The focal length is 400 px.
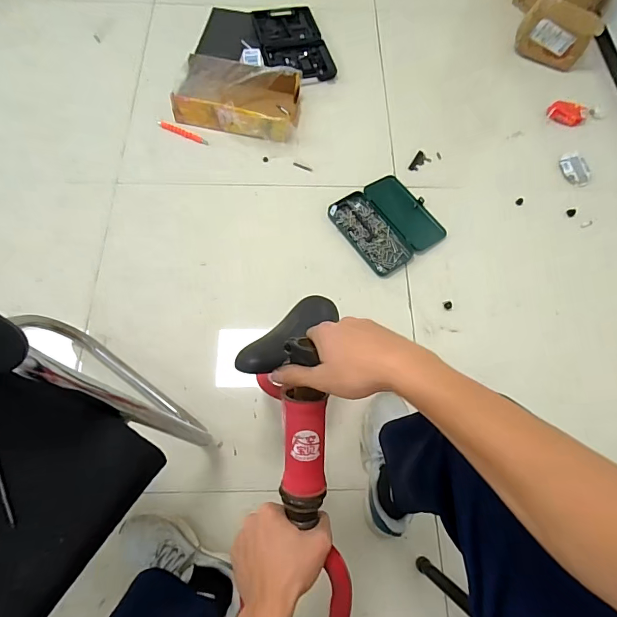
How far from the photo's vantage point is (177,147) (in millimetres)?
1176

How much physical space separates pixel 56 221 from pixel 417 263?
3.156 feet

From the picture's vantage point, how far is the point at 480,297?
3.365ft

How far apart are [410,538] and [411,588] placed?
0.09 meters

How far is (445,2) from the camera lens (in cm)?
151.6

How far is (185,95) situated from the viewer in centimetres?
113.9

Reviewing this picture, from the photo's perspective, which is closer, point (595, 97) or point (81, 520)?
point (81, 520)

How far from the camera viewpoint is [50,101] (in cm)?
120.0

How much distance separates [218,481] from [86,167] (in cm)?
91.9

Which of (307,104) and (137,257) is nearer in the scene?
(137,257)

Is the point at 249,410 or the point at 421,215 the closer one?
the point at 249,410

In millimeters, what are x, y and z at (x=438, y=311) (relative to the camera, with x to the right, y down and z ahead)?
(331, 7, 1025)

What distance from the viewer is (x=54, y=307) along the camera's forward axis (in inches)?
39.17

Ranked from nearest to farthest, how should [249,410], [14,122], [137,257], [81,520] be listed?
[81,520] → [249,410] → [137,257] → [14,122]

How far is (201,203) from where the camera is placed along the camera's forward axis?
43.04 inches

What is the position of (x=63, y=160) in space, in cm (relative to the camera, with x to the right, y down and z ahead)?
(-68.0, -41.0, 112.1)

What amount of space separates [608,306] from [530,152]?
0.52 m

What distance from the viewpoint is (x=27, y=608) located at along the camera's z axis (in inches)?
15.37

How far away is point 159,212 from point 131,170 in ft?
0.65

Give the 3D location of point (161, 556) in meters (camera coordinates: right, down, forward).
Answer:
(-0.262, 0.443, 0.722)

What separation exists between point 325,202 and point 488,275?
472mm

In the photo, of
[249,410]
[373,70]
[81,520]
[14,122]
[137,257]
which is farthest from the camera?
[373,70]

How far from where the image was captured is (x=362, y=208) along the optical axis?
1.11 meters
